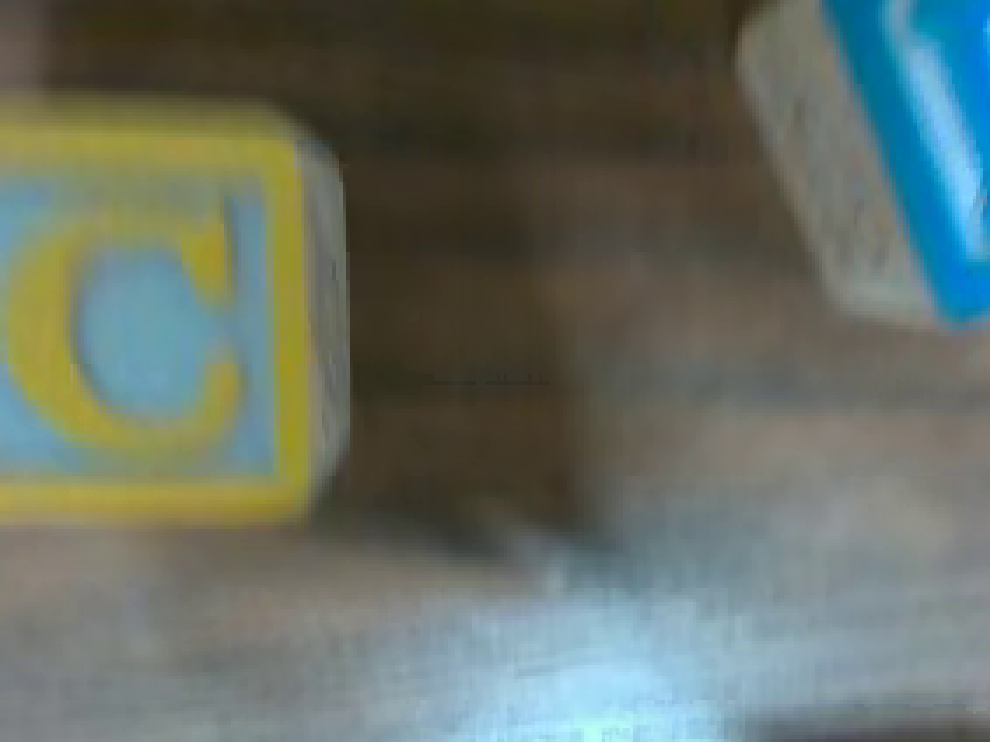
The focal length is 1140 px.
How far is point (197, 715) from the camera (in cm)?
12.5
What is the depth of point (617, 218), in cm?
11.8
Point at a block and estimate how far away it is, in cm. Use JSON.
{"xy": [120, 285], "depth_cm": 8.5}
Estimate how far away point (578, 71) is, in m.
0.114
